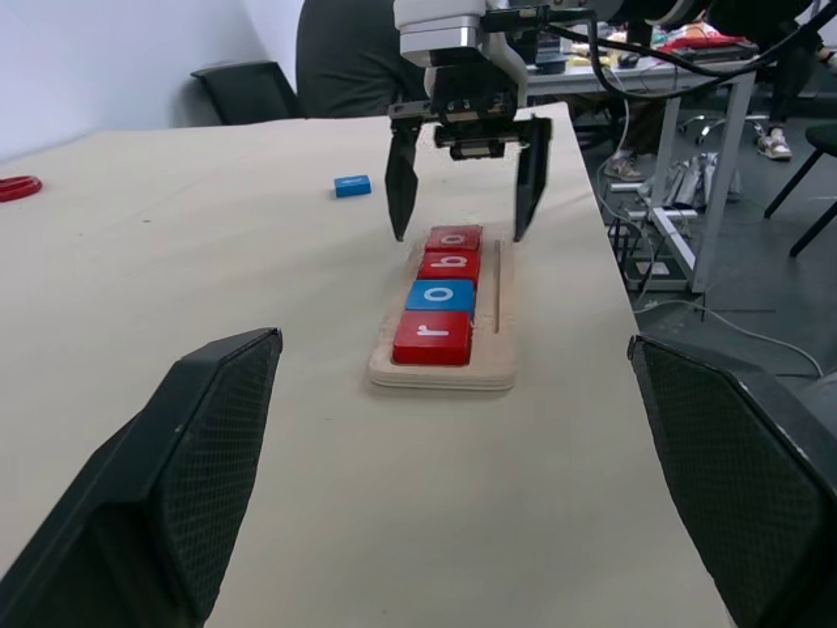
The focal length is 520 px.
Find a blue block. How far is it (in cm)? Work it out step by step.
Position in the image: (451, 295)
Endpoints: (407, 298), (474, 298)
Apparent span = 474 - 407 = 67 px
True span: about 3.2 cm
Depth = focal length * true span / apparent span = 520 * 3.2 / 67 = 24.8 cm
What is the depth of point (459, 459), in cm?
19.2
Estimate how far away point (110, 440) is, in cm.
6.4
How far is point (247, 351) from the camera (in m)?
0.084
